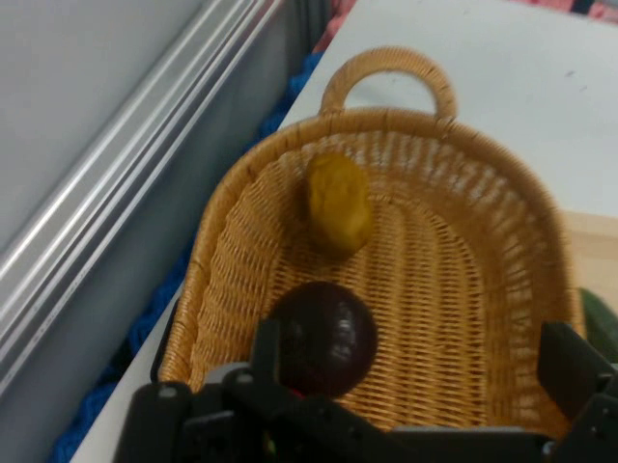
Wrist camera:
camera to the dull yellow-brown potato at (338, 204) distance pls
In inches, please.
Somewhere near 17.6 inches.
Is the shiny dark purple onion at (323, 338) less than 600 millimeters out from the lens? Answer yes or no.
yes
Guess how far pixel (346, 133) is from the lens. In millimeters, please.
I'd estimate 494 millimeters.
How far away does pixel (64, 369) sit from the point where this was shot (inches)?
That's 23.2 inches.
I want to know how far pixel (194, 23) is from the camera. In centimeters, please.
Roughly 58.7 centimeters from the viewpoint.
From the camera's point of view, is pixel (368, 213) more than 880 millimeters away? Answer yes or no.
no
